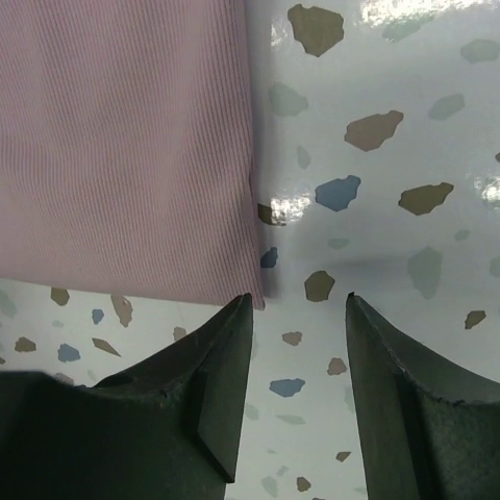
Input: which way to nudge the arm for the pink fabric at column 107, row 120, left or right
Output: left
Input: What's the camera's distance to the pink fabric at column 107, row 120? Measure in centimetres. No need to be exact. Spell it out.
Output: seventeen centimetres
